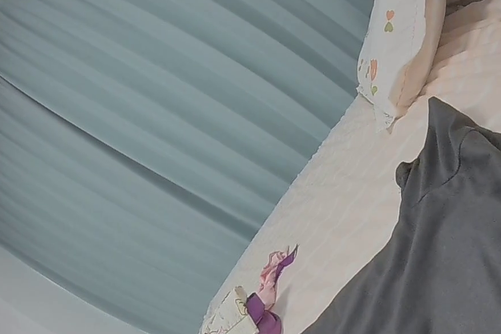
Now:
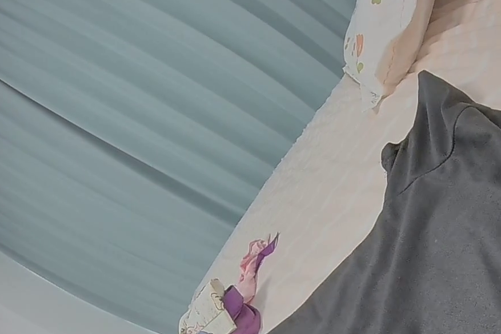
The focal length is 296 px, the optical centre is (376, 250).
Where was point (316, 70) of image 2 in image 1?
[330, 89]
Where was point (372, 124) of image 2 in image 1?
[386, 143]
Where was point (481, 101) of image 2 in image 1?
[484, 124]
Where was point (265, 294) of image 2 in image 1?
[285, 301]
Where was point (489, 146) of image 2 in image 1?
[489, 165]
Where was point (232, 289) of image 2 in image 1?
[254, 296]
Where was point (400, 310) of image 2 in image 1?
[413, 307]
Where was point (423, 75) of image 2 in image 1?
[432, 101]
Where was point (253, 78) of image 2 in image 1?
[270, 97]
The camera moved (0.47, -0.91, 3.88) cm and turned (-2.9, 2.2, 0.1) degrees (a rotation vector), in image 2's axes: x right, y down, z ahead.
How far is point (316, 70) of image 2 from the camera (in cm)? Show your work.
Same point in image 1: (330, 89)
Lens distortion: too large to triangulate
Estimated depth ≈ 133.3 cm
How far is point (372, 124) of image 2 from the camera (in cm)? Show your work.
Same point in image 1: (386, 143)
Lens distortion: too large to triangulate
Estimated depth ≈ 49.5 cm
